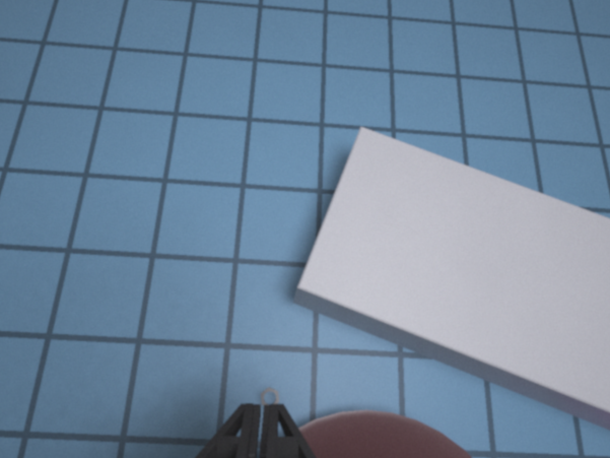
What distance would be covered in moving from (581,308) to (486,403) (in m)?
0.07

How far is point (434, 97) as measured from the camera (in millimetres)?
316

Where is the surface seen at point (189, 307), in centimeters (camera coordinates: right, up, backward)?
(-6.8, -4.6, -25.5)

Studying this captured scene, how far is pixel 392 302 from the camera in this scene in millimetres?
217

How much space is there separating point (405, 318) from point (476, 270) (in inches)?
1.82

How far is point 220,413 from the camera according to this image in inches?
9.37

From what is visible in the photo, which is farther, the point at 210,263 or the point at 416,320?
the point at 210,263

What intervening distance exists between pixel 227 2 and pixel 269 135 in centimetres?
12.0

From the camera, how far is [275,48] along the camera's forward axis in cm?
32.0

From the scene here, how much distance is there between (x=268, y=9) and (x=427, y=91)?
137 millimetres

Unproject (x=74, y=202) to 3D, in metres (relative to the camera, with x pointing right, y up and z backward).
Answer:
(-0.145, 0.017, -0.270)

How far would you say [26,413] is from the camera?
0.23 metres

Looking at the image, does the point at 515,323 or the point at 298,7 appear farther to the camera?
the point at 298,7

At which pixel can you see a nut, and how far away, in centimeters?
[267,390], 23.9 centimeters

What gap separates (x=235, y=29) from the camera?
0.32 metres

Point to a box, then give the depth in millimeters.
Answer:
(474, 275), 224 millimeters

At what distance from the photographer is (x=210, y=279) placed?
0.856ft

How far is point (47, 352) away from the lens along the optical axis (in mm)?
241
